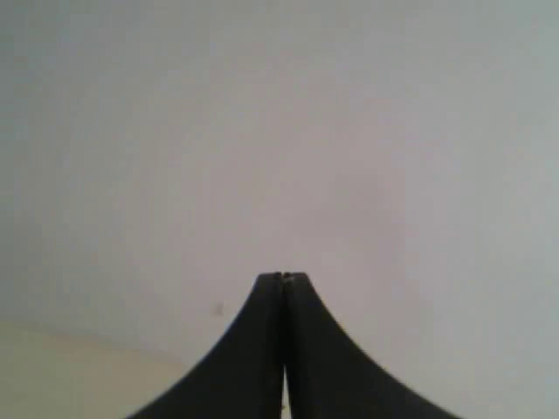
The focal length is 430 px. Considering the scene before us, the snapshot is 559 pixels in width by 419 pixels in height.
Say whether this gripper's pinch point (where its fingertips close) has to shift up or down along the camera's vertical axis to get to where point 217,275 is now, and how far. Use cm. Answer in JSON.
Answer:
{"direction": "down", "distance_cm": 9.6}

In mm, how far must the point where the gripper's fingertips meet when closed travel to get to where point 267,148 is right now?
492

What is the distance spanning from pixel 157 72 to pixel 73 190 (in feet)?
0.636

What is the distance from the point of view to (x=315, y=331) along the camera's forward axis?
85mm

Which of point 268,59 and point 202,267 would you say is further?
point 202,267

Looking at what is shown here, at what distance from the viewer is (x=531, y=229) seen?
26.82 inches

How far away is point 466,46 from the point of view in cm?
58.7

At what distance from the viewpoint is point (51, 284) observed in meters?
0.610

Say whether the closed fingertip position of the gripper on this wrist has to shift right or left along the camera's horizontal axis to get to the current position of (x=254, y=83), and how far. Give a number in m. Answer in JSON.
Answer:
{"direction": "left", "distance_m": 0.034}

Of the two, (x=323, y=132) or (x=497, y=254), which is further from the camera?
(x=497, y=254)

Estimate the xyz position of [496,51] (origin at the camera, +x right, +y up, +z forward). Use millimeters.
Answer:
(298, 188, 593)

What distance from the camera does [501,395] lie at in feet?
2.531

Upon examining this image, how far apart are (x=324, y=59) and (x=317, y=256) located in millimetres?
287

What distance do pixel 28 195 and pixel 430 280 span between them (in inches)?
23.62

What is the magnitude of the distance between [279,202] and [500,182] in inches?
13.16

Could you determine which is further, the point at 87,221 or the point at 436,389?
the point at 436,389

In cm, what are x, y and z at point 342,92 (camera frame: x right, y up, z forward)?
(8.9, 13.4, 59.2)

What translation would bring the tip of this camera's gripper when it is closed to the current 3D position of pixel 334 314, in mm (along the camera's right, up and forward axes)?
(89, -168, 570)

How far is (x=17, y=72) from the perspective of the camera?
1.755 ft

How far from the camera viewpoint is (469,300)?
712 mm

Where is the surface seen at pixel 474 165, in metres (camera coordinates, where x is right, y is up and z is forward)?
(0.289, 0.036, 0.638)

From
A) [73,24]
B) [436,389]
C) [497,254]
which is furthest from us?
[436,389]

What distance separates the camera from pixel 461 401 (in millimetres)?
773

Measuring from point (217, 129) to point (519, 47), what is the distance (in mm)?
428

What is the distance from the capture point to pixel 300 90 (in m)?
0.587

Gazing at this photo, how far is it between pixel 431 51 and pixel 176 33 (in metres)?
0.338

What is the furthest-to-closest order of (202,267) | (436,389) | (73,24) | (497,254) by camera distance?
(436,389)
(497,254)
(202,267)
(73,24)
